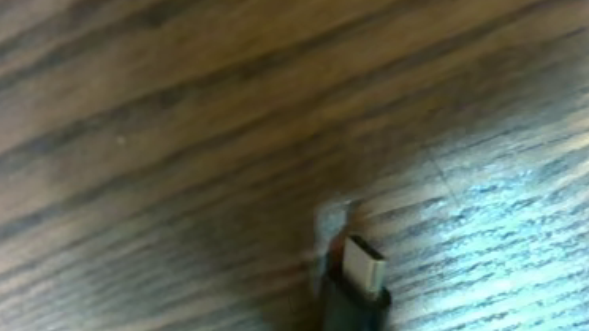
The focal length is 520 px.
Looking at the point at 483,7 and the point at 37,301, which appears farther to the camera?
the point at 37,301

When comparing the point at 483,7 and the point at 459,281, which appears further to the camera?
the point at 459,281

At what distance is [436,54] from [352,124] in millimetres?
15

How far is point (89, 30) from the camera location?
6.9 centimetres

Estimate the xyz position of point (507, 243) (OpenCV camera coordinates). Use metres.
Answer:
(0.035, 0.013, 0.079)

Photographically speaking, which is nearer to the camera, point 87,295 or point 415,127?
point 415,127

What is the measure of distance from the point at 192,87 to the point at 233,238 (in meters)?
0.03

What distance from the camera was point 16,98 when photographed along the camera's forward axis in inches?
2.95

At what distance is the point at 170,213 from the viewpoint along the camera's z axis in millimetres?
82

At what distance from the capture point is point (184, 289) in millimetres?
89

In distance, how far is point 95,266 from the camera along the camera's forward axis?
0.291 ft

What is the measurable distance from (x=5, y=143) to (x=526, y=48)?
0.07m

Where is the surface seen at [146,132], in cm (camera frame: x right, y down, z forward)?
(-2.0, -0.5, 7.6)

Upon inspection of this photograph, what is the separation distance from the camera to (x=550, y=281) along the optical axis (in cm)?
8.2

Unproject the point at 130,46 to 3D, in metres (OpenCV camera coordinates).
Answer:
(-0.021, -0.015, 0.070)

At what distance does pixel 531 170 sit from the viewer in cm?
7.3

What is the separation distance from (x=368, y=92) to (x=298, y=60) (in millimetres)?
10

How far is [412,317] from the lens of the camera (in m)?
0.09

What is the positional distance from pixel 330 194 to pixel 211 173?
0.02m

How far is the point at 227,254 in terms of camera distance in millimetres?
85
